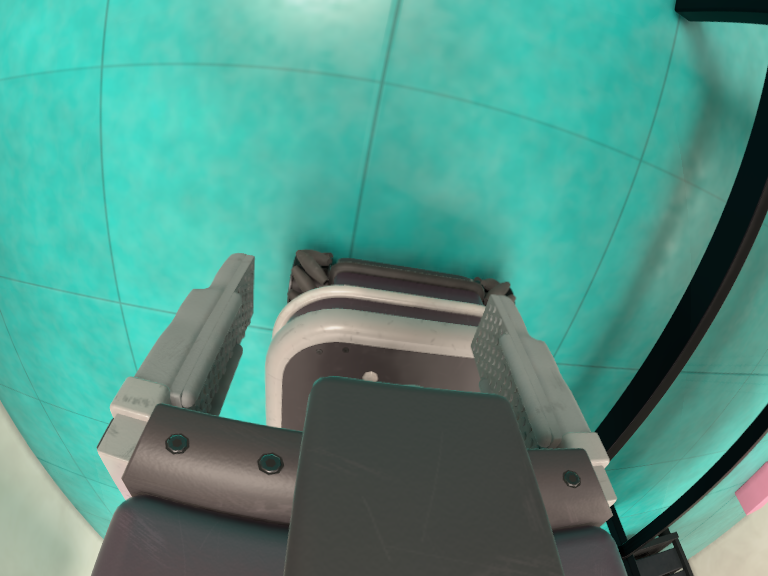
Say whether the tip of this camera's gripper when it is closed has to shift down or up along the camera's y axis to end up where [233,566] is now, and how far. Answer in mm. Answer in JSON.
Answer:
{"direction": "down", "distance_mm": 34}

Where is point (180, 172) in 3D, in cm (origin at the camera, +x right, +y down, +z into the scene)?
(-35.6, -20.2, 60.0)

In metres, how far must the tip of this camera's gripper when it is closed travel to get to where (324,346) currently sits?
0.35

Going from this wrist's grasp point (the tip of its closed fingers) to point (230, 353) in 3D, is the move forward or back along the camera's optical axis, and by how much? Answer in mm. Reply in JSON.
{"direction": "back", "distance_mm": 32}

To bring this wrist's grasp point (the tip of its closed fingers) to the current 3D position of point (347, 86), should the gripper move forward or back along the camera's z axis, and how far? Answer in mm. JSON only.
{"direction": "forward", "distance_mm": 387}

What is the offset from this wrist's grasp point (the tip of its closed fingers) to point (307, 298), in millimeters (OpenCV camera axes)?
(-102, 8, 386)

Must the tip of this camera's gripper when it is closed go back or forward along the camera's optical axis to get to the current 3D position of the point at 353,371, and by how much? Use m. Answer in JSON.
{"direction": "forward", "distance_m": 0.357}

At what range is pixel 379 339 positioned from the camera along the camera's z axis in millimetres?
489

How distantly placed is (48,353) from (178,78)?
2.853 feet

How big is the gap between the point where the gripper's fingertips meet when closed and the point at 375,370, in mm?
371

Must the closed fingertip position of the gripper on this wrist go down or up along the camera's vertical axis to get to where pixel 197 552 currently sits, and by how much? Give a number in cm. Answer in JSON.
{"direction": "down", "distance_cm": 3.3}

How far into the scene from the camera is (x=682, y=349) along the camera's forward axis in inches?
19.14

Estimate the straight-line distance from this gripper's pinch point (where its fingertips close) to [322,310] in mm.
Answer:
349

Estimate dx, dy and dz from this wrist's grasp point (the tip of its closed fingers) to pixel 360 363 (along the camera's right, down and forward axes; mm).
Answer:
(-25, 93, 349)

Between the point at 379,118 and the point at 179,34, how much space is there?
1.196ft

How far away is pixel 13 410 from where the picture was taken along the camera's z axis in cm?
97.4

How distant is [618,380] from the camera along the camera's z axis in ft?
3.00

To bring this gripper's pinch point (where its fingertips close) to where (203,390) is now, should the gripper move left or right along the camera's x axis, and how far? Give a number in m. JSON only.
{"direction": "left", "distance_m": 0.045}

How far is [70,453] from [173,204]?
1.25 m

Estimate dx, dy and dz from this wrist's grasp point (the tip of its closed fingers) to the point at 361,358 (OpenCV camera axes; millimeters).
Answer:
(-24, 85, 345)
